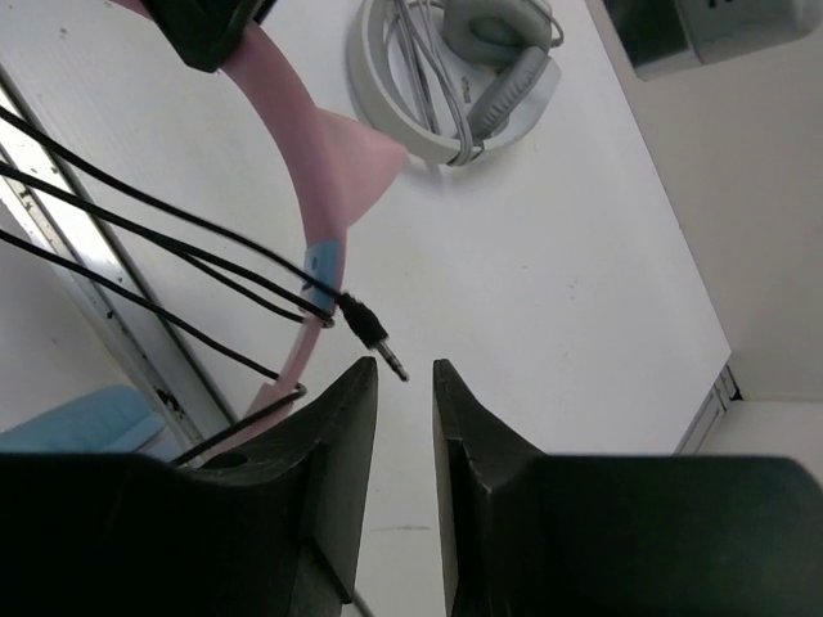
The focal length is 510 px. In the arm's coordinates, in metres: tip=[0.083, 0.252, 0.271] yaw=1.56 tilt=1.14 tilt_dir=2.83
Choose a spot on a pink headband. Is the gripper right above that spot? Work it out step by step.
Pink headband: at (341, 163)
Spot straight below the gripper: (221, 383)
Offset right in the picture: about -0.014 m (measured parallel to the ground, though from here the point appears right of the landing spot)
Offset up in the picture: about 0.069 m
Picture right, in the arm's axes = (cos(yaw), sin(yaw)) = (cos(1.56), sin(1.56)) = (0.011, 1.000)
Picture up, in the arm's axes = (-sin(yaw), cos(yaw)) = (-1.000, 0.011)
Move = offset right * picture right + offset up * picture up = -0.014 * (0.011, 1.000) + 0.069 * (-1.000, 0.011) = (-0.069, -0.013) m
Target = tip + move = (0.083, 0.252) + (-0.069, -0.013) = (0.014, 0.239) m
Length of the move = sqrt((-0.069)^2 + (-0.013)^2) = 0.070 m
Lined up (within 0.02 m)? 0.070 >= 0.02, so no
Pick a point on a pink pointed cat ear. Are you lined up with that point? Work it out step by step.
Pink pointed cat ear: at (369, 160)
Spot straight below the gripper: (221, 383)
Offset right in the picture: about -0.001 m
Offset up in the picture: about 0.076 m
Picture right, in the arm's axes = (cos(yaw), sin(yaw)) = (cos(1.56), sin(1.56)) = (0.011, 1.000)
Picture up, in the arm's axes = (-sin(yaw), cos(yaw)) = (-1.000, 0.011)
Move = offset right * picture right + offset up * picture up = -0.001 * (0.011, 1.000) + 0.076 * (-1.000, 0.011) = (-0.076, 0.000) m
Target = tip + move = (0.083, 0.252) + (-0.076, 0.000) = (0.007, 0.252) m
Length of the move = sqrt((-0.076)^2 + 0.000^2) = 0.076 m
Lined up (within 0.02 m)? 0.076 >= 0.02, so no
